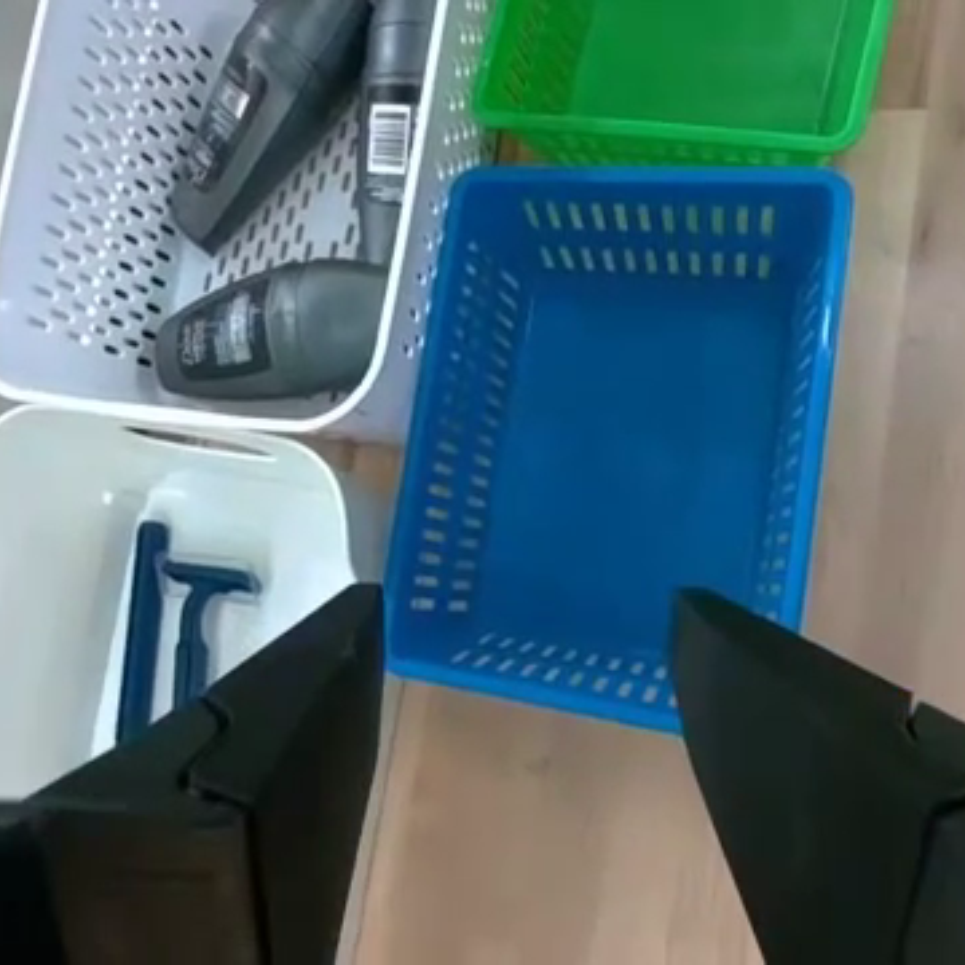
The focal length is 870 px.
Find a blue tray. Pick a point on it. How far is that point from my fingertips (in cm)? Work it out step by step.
Where the fingertips would meet: at (534, 641), depth: about 11.0 cm
Blue tray: at (636, 457), depth: about 28.8 cm
Ahead = object depth - fingertip depth = 28.8 - 11.0 = 17.8 cm
Right of the fingertips: about 5.0 cm
Down from the fingertips: about -3.0 cm
Distance = sqrt(ahead^2 + right^2 + down^2) = sqrt(17.8^2 + 5.0^2 + (-3.0)^2) = 18.7 cm
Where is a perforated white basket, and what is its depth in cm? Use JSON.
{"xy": [261, 242], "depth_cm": 34.2}
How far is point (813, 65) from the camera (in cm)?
28.6
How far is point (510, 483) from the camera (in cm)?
29.9
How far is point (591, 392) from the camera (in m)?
0.29
